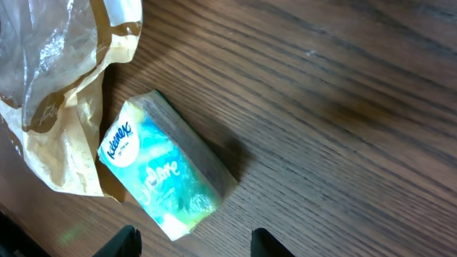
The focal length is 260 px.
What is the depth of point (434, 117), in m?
0.096
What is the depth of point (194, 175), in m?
0.132
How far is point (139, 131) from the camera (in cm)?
13.8
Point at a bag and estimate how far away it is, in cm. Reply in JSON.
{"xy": [64, 36], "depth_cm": 10.3}
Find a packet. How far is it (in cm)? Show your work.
Location: (154, 153)
Edge pixels: (119, 114), (208, 214)
Size in pixels = sqrt((208 - 119)^2 + (214 - 114)^2) = 134 px
Actual size ≈ 7.2 cm
Depth = focal length * actual size / size in pixels = 260 * 7.2 / 134 = 14.0 cm
